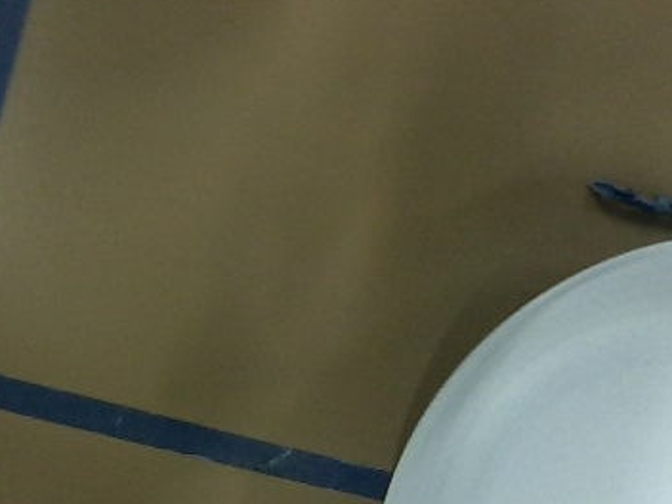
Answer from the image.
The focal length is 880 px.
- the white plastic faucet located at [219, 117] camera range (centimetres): No white plastic faucet in this image.
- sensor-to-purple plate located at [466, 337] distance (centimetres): Not found.
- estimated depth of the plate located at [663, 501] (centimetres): 30.8
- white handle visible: No.
